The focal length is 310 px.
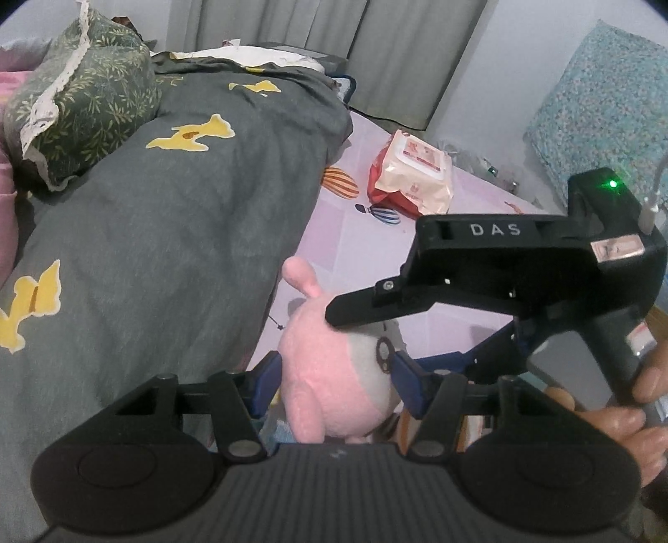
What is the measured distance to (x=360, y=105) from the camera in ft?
6.487

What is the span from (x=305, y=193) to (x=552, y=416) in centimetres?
28.9

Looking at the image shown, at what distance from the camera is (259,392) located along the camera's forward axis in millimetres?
102

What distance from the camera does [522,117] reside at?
155.8 centimetres

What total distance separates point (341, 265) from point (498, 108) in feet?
6.533

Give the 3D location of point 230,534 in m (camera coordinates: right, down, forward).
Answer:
(-0.017, 0.040, 0.035)

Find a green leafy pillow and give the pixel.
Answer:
(92,104)

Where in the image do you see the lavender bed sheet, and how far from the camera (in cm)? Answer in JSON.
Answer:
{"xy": [355, 242], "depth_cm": 32.2}

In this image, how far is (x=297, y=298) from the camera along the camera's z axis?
0.248 metres

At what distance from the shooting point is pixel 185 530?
0.034 meters

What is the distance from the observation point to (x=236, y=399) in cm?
8.1

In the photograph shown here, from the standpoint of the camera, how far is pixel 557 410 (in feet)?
0.213

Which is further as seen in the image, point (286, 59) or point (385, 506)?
point (286, 59)

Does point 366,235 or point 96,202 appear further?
point 366,235

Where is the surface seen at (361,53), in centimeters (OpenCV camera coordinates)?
(15.5, -157.3, 170.4)

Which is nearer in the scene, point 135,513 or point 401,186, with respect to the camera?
point 135,513

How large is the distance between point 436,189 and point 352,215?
12.1 centimetres

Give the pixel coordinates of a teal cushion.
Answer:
(606, 104)

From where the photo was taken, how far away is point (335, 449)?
0.198ft

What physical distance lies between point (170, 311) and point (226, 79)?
0.414m
